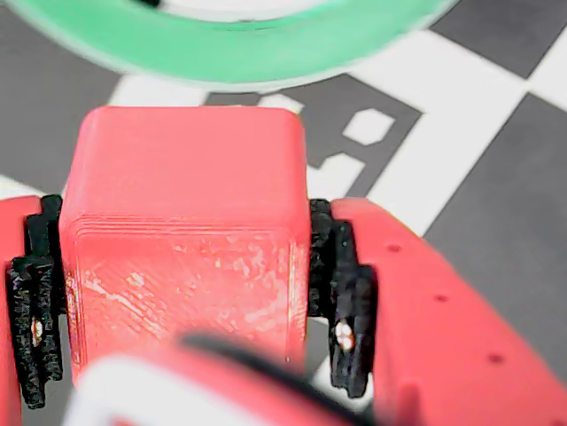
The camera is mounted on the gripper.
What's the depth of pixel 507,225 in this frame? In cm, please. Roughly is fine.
Approx. 21cm.
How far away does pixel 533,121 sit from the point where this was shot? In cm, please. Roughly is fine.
Approx. 21cm.
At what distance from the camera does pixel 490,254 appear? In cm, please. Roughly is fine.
Approx. 21cm.
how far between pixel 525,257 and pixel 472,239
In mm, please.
Approx. 22mm.
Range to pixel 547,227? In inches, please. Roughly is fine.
Approx. 8in.
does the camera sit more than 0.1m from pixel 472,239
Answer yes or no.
Yes.
